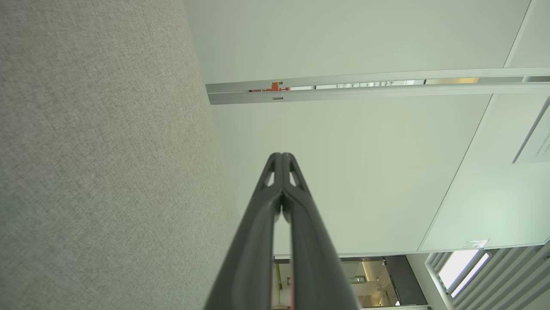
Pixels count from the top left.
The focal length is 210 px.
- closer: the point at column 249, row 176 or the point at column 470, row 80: The point at column 470, row 80.
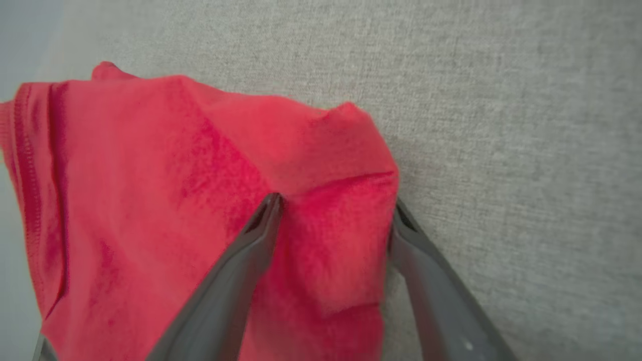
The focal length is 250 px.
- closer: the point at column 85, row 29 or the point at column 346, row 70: The point at column 346, row 70.
